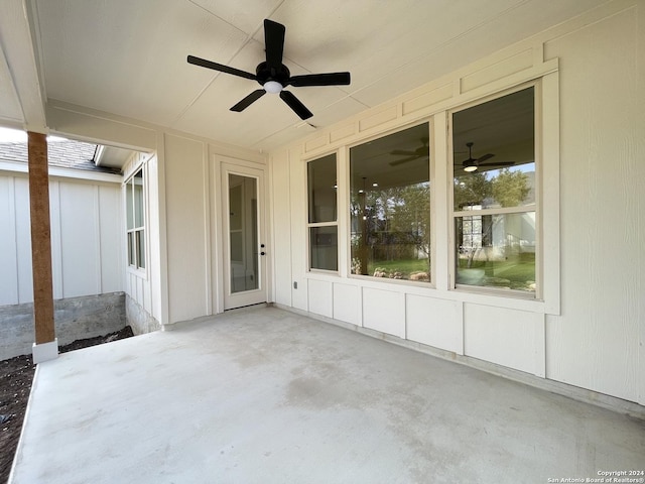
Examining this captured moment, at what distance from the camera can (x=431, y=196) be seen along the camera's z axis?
2.88 meters

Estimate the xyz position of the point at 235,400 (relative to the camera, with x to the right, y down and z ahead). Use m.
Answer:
(-0.68, 1.23, 2.09)

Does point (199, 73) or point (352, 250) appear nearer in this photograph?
point (199, 73)

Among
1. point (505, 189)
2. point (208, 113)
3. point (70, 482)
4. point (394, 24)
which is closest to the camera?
point (70, 482)

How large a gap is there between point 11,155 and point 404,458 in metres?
7.21

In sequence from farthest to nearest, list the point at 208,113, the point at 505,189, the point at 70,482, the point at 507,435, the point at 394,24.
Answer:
the point at 208,113, the point at 505,189, the point at 394,24, the point at 507,435, the point at 70,482

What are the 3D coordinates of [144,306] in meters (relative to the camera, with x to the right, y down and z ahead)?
(-3.04, 1.09, 4.60)

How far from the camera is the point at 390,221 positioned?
341 cm

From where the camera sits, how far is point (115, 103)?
3.16 meters

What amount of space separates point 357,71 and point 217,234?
121 inches

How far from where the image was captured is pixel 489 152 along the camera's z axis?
2.55 meters

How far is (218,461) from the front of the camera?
153cm

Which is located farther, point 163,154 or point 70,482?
point 163,154

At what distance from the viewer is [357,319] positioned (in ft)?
11.9

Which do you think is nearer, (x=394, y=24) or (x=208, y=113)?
(x=394, y=24)

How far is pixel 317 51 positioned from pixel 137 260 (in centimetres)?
479

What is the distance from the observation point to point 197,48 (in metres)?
2.31

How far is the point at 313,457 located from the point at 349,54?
3.06 metres

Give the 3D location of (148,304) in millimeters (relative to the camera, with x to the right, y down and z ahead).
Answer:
(-2808, 1001, 4340)

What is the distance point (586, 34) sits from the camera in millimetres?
2008

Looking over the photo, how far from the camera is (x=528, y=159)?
7.63 ft

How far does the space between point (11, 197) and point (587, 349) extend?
8.22 meters

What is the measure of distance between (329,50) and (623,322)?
309 centimetres
